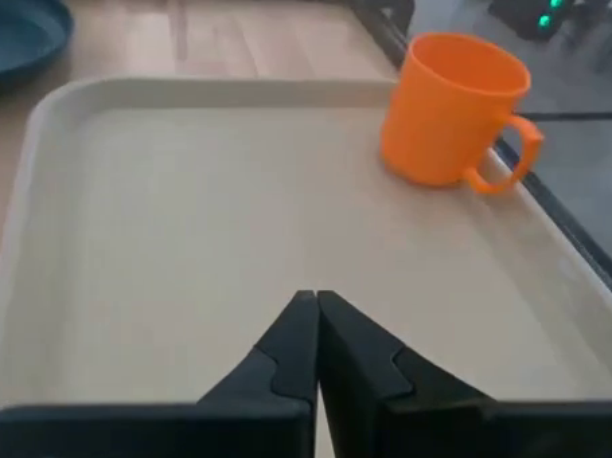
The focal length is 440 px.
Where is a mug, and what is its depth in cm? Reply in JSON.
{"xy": [466, 62], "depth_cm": 33.7}
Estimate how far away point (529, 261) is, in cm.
29.9
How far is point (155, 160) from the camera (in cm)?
32.4
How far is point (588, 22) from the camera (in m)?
2.841
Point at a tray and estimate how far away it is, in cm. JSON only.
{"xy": [209, 200], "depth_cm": 30.5}
